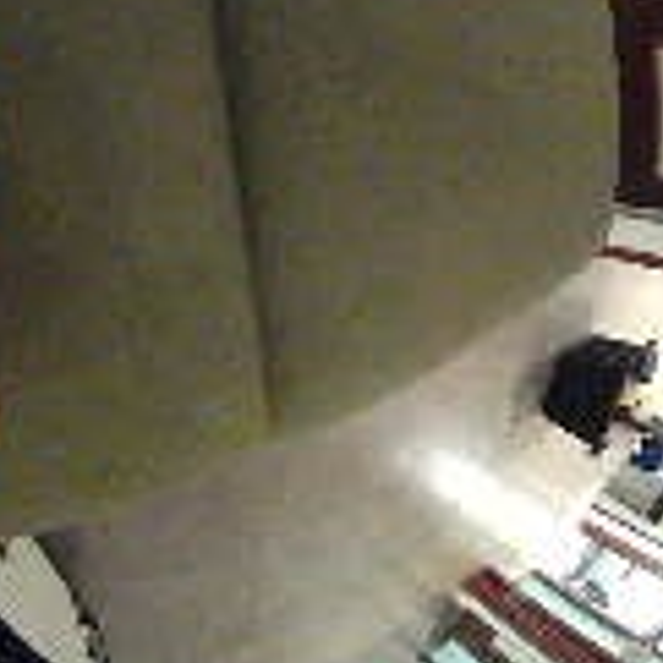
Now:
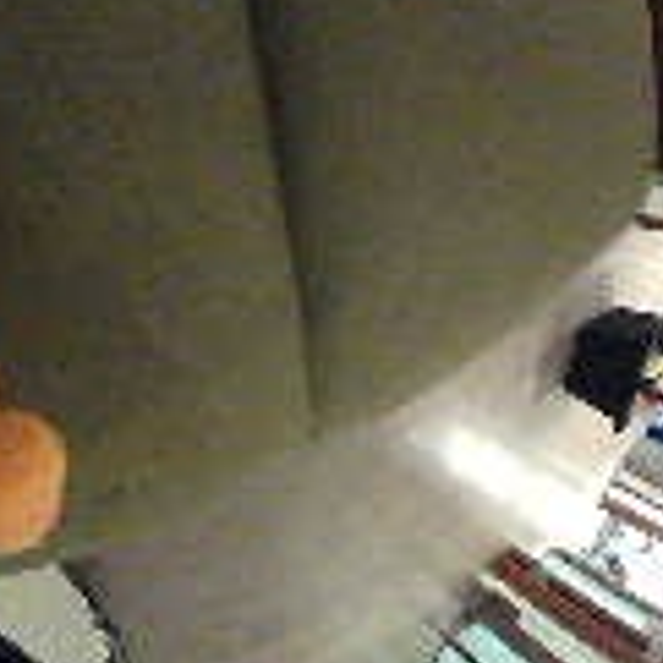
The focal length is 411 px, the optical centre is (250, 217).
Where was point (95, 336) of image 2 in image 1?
[107, 341]
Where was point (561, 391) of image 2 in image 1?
[539, 415]
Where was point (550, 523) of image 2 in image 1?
[528, 544]
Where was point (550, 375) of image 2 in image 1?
[528, 399]
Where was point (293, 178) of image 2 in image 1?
[258, 229]
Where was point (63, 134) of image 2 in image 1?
[91, 196]
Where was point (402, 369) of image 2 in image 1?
[349, 380]
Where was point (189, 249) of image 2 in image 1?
[178, 280]
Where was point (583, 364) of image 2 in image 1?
[561, 389]
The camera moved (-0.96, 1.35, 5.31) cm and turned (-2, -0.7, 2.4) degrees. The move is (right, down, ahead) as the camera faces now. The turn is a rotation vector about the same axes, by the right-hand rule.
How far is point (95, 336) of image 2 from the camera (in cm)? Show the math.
Match in image 1: (107, 341)
Lens distortion: too large to triangulate
Depth by eye ≈ 13.6 cm
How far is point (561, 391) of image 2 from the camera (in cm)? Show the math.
Match in image 1: (539, 415)
Lens distortion: too large to triangulate
Depth by eye ≈ 134.7 cm
